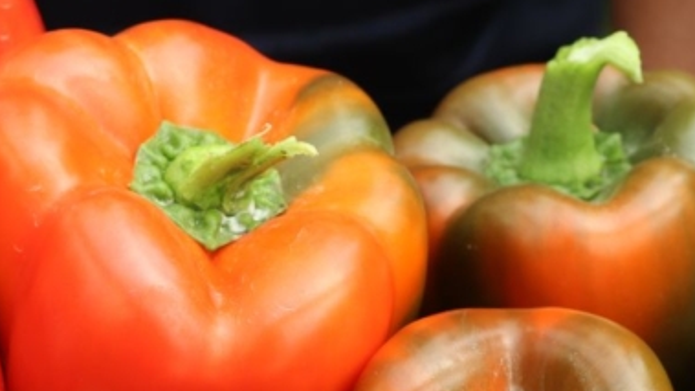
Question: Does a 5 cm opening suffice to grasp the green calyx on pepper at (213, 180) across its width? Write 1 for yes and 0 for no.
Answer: 1

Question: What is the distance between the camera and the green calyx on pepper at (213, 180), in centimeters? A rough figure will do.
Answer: 41 cm or so.

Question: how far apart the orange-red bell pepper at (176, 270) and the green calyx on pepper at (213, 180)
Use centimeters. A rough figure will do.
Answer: Roughly 2 cm.

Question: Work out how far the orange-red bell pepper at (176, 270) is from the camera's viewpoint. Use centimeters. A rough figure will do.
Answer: 40 cm.

